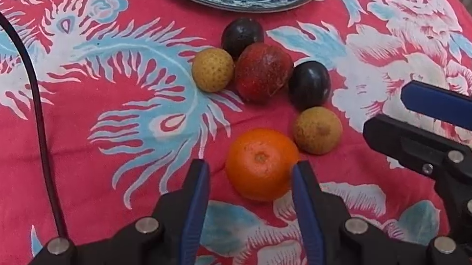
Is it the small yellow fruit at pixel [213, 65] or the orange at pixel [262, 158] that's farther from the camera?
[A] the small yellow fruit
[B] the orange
[A] the small yellow fruit
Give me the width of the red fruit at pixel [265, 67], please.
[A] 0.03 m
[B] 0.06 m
[A] 0.03 m
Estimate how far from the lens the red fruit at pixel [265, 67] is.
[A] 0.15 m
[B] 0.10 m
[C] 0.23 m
[A] 0.15 m
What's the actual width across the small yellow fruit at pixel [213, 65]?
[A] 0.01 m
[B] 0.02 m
[B] 0.02 m
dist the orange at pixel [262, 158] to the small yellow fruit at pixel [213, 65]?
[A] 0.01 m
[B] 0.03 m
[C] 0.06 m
[C] 0.06 m
